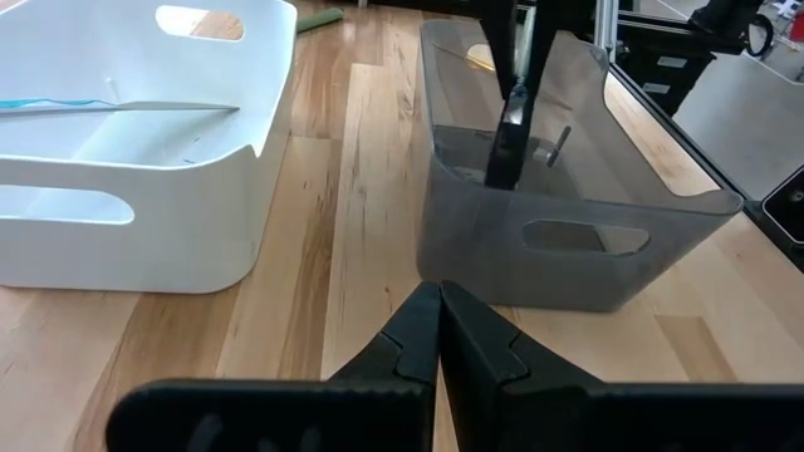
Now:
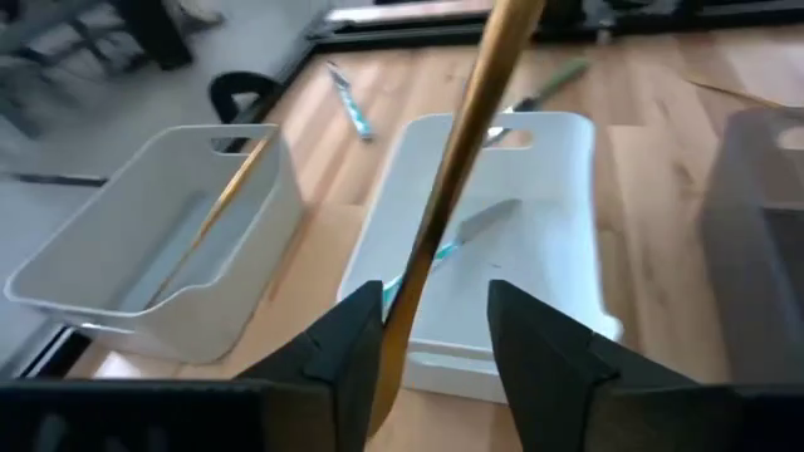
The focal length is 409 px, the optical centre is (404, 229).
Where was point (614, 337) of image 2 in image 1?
[243, 159]
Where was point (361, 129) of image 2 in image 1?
hidden
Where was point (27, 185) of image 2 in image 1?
out of view
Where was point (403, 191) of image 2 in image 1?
[58, 57]
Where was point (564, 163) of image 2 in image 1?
[278, 60]
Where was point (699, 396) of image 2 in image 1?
on the gripper
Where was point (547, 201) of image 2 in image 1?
[267, 108]
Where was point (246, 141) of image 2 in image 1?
out of view
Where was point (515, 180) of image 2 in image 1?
[231, 81]
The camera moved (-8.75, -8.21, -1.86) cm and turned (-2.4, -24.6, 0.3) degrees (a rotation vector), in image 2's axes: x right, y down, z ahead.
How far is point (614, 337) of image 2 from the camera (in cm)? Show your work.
In image 1: (243, 159)
Lens distortion: small
With the camera's turn undone = (243, 159) rotated by (2.4, 24.6, -0.3) degrees = (425, 147)
Shift in y = 147 − 337 = -190 px
Pixels from centre = 147 − 229 = -82 px
Depth = (focal length × move down − pixels from centre × move ahead) / shift = (409 × (-8.21) − (-82) × (-1.86)) / (-190) = (-3357.89 − 152.52) / (-190) = -3510.41 / (-190) = 18.5 cm
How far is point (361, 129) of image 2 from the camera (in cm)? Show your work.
In image 1: hidden, so can't triangulate
Estimated depth ≈ 46.9 cm
